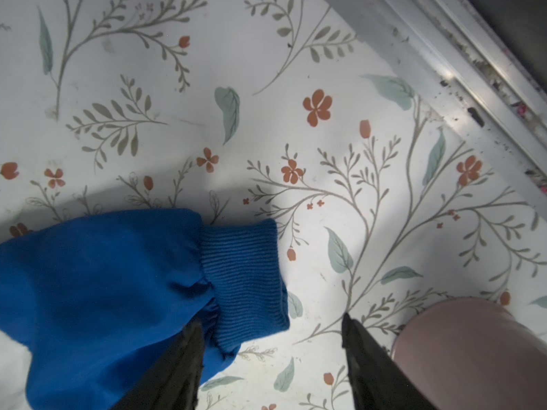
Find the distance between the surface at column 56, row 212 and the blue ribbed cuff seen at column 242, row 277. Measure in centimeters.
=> Around 12 centimetres
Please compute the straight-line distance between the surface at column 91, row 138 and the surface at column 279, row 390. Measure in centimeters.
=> Around 20 centimetres
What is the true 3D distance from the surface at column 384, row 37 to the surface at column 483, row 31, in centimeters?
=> Around 9 centimetres
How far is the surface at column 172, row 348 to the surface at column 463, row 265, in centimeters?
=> Around 17 centimetres
